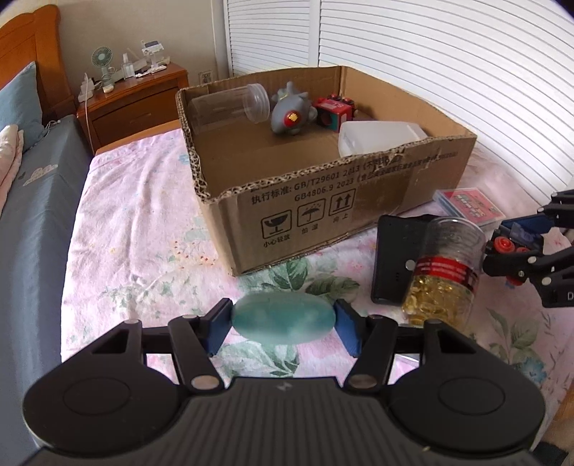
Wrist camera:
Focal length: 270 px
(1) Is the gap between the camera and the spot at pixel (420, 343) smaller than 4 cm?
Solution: No.
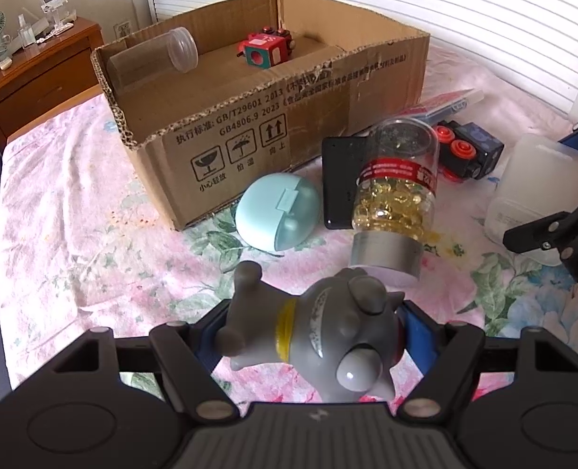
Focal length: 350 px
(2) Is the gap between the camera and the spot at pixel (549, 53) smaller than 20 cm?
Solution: No.
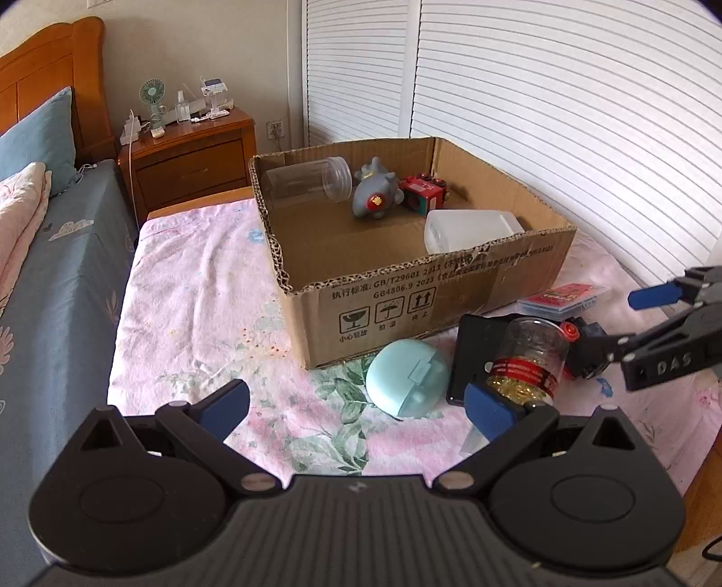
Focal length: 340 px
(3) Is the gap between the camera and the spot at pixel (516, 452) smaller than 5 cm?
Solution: No.
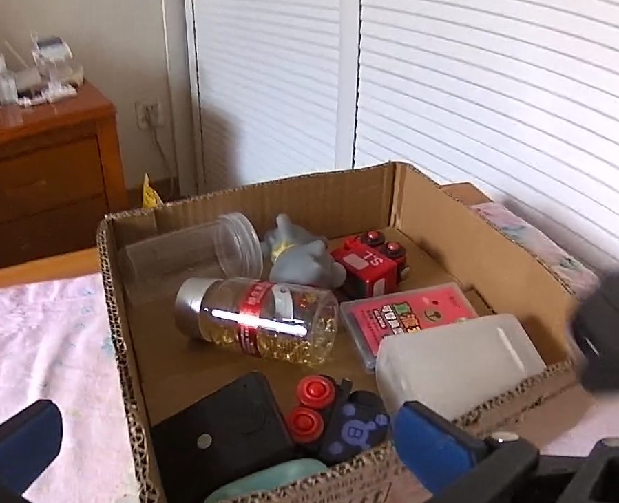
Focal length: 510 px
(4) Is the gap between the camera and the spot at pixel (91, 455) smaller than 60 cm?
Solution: Yes.
